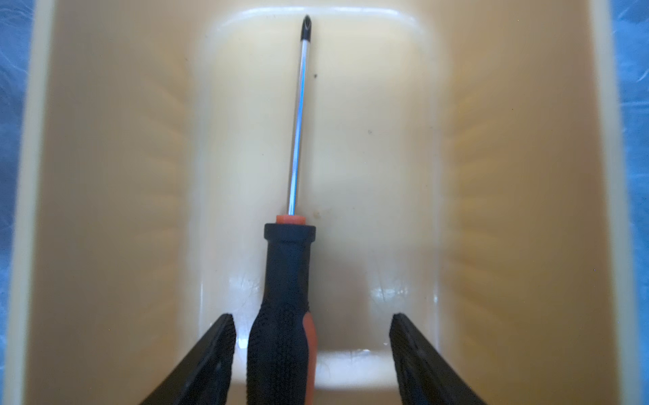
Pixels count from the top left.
Measured from the camera, the surface at <414, 321> is five inches away.
The nearer to the camera, of the surface at <279, 361> and the surface at <588, 114>, is the surface at <588, 114>.
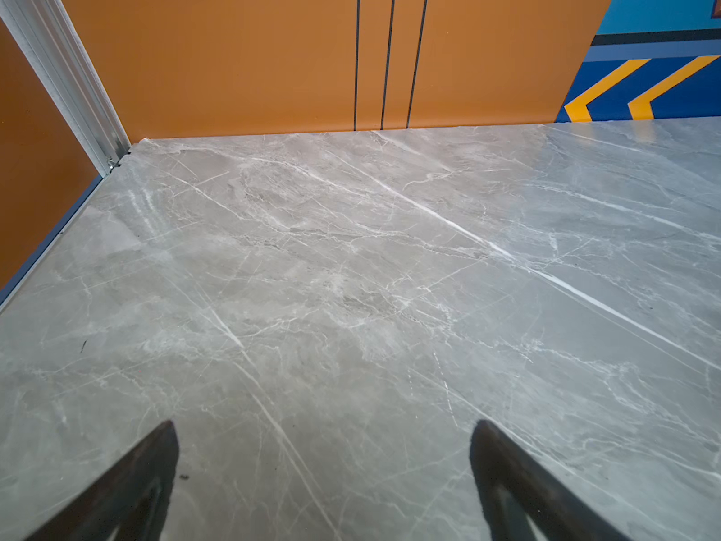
Measured from the camera, the surface at <204, 85> is fifteen inches away.
The nearer to the camera, of the surface at <120, 108> and the surface at <357, 405>, is the surface at <357, 405>.
